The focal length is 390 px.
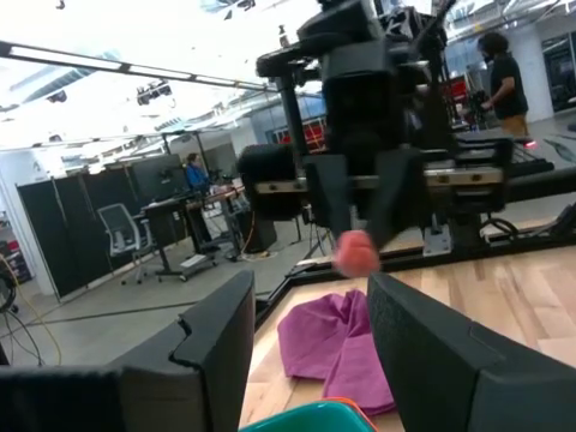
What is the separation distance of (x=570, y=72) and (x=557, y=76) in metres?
0.129

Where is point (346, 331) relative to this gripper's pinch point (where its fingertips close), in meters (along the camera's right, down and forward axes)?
(0.072, 0.139, 0.425)

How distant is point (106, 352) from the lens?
275.1 centimetres

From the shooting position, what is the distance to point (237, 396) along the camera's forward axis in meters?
0.081

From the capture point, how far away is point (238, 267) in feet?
12.804

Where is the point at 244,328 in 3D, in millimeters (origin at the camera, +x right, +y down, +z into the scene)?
(-10, 25, 85)

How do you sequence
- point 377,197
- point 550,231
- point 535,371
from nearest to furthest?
point 535,371 → point 377,197 → point 550,231

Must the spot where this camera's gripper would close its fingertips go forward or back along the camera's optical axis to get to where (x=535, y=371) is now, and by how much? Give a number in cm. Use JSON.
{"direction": "back", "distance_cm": 5.3}

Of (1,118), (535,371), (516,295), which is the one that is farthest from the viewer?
(1,118)

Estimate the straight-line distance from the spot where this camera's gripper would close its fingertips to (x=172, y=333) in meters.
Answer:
0.049

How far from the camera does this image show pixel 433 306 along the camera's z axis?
0.268 ft

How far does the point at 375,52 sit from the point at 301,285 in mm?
651

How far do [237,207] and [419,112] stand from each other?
4230mm

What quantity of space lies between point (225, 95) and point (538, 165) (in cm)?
450.3

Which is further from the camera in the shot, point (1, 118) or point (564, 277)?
point (1, 118)

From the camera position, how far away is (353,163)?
22.9 centimetres

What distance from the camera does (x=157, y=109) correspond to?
5.021 meters

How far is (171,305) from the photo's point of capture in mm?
3317

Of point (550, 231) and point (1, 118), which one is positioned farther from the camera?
point (1, 118)

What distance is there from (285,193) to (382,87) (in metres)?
0.090

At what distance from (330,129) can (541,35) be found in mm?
5234

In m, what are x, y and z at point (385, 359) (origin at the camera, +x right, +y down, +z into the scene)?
(0.023, 0.034, 0.092)

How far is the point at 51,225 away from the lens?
422.2 cm

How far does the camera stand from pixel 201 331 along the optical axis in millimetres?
69

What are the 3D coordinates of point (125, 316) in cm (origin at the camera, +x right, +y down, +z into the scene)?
(-144.7, 89.1, 339.0)

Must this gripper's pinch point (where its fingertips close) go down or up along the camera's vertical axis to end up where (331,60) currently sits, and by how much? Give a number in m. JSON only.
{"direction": "up", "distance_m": 0.115}

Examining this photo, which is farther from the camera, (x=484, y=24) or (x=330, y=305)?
(x=484, y=24)
